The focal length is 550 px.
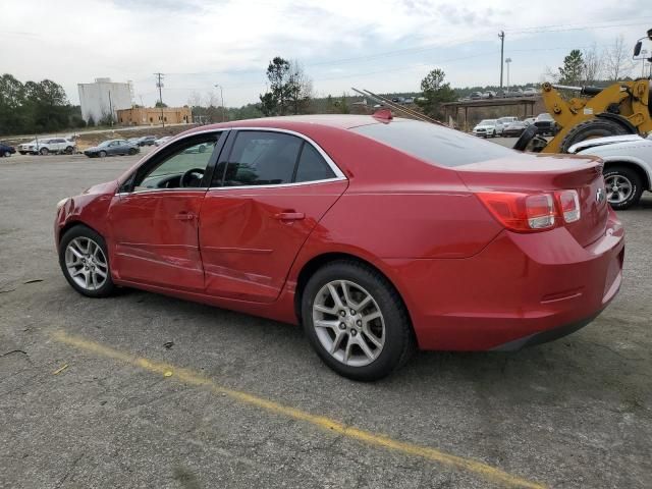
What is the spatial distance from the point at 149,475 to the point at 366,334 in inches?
53.2

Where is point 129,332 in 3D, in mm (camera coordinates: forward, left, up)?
(4152, 1487, -668)

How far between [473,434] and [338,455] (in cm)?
68

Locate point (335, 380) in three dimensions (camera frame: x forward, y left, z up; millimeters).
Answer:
(3305, -58, -821)

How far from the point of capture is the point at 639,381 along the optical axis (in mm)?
3131

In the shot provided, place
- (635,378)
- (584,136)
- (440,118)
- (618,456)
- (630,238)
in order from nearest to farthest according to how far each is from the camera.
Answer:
(618,456), (635,378), (630,238), (584,136), (440,118)

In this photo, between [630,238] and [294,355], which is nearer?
[294,355]

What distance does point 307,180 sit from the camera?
3344 millimetres

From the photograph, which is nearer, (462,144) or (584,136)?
(462,144)

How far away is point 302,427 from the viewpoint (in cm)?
283

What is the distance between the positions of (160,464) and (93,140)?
275 feet

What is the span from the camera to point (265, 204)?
3.46 m

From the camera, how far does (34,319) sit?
4535 mm

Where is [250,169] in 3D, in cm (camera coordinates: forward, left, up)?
(369, 51, 50)

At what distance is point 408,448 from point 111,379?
1.91m

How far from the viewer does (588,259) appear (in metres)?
2.78

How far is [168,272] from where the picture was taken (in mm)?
4156

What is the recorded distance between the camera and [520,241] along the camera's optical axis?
264cm

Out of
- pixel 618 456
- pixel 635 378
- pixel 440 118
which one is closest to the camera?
pixel 618 456

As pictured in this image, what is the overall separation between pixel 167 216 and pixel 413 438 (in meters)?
2.42

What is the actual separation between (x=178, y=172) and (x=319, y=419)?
2.33 m

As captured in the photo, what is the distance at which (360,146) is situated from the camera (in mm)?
3223

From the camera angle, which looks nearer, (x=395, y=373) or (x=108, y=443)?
(x=108, y=443)
